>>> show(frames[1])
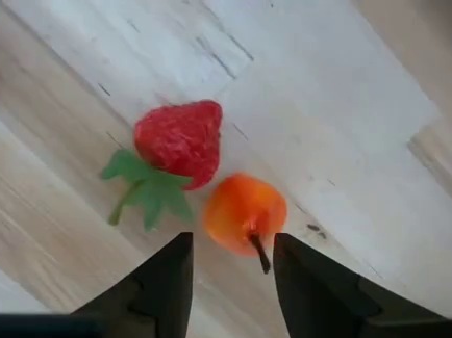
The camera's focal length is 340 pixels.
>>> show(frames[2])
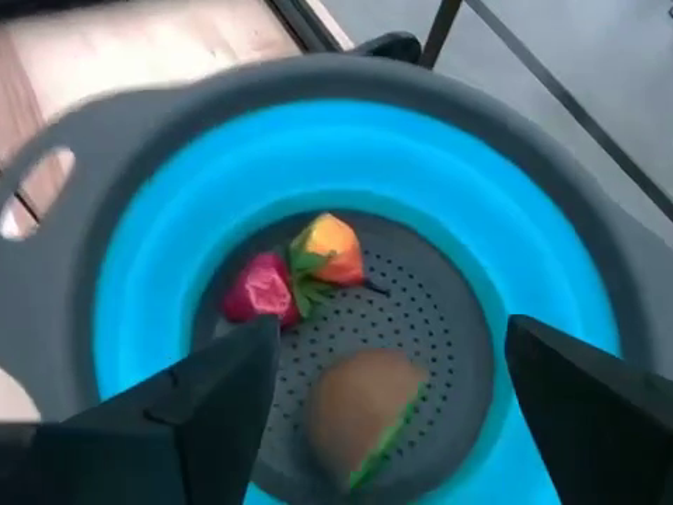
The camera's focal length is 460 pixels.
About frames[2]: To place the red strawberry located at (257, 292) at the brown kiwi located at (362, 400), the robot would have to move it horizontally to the right in the image.
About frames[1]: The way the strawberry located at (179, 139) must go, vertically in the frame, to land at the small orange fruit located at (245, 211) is down.
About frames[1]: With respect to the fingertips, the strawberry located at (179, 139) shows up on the left side of the frame.
